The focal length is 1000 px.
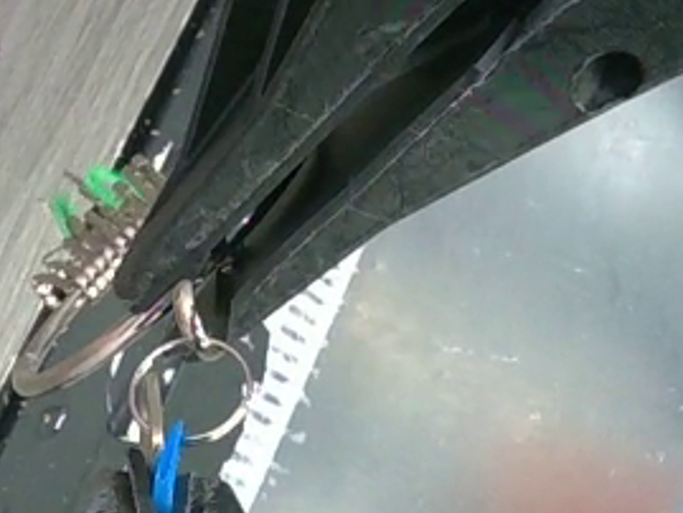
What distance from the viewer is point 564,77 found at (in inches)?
5.93

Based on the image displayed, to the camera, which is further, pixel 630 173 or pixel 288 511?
pixel 630 173

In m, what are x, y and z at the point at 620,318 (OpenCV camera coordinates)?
(0.167, 0.039, 0.637)

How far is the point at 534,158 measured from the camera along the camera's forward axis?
23.48 inches

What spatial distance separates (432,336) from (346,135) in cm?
38.5

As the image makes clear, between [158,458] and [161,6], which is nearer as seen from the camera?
[158,458]

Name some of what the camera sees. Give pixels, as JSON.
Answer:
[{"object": "blue-tagged key", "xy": [173, 463]}, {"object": "green-tagged key", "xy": [105, 194]}, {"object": "keyring", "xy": [100, 349]}]

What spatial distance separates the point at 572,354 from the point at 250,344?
0.736ft

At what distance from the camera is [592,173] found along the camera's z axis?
2.050ft

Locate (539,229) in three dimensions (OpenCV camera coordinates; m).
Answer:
(0.111, -0.014, 0.597)

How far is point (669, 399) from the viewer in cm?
66.4

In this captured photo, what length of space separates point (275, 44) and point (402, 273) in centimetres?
38.1

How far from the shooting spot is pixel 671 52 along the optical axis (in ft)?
0.48

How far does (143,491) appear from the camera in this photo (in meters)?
0.12

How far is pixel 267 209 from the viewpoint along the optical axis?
0.568 ft

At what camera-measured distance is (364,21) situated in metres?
0.15

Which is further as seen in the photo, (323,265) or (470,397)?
(470,397)

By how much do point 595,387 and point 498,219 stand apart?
127 mm
